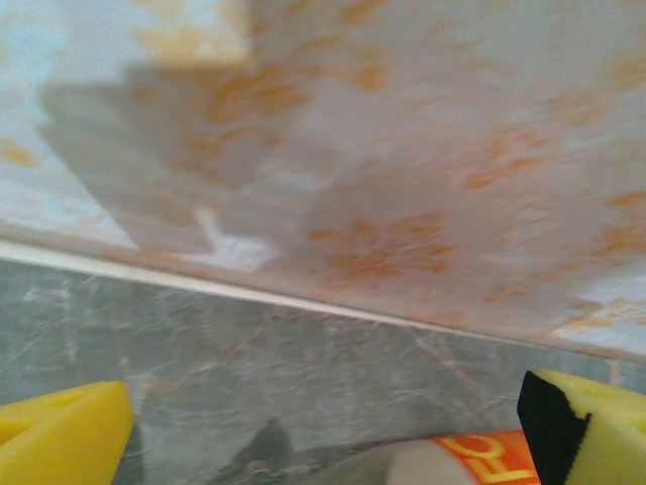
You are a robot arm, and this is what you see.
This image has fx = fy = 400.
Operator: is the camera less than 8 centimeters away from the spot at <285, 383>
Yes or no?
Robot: no
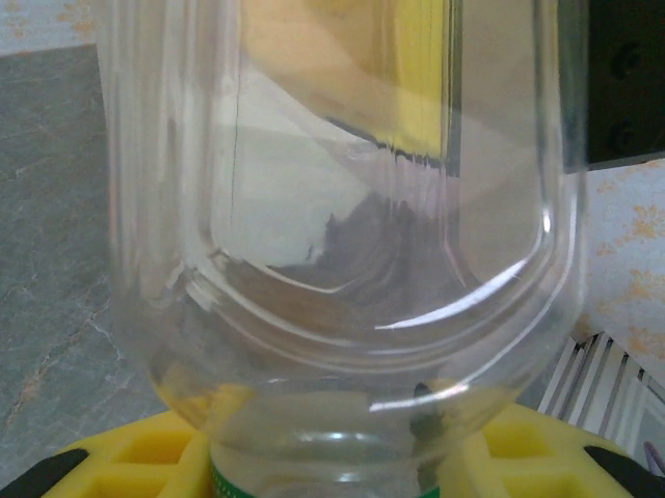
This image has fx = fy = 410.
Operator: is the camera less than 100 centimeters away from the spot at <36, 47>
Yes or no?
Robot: yes
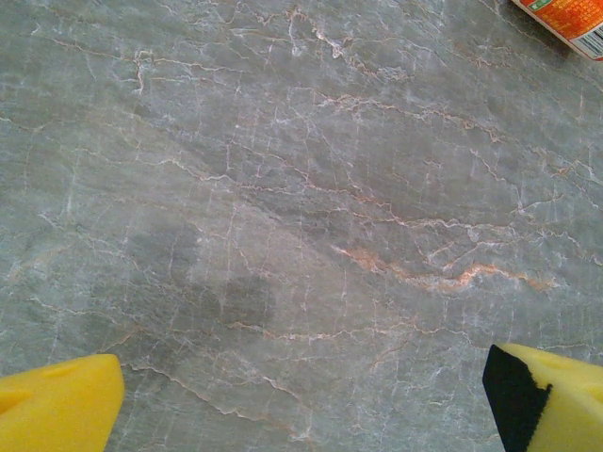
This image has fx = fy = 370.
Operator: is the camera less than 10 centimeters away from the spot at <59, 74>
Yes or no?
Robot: no
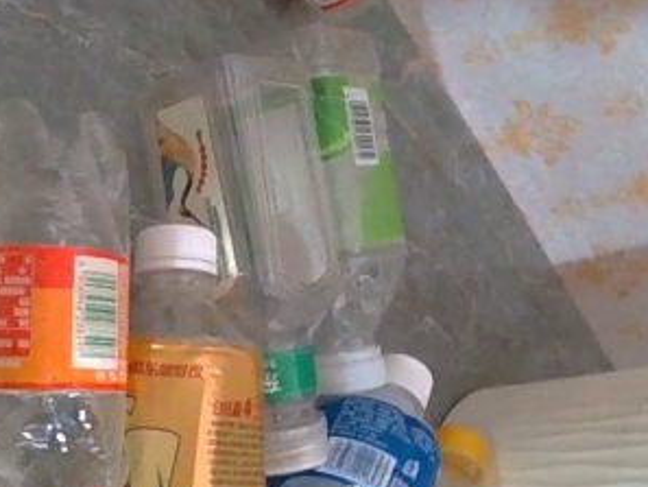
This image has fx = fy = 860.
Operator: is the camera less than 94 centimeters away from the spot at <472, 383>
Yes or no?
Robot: yes
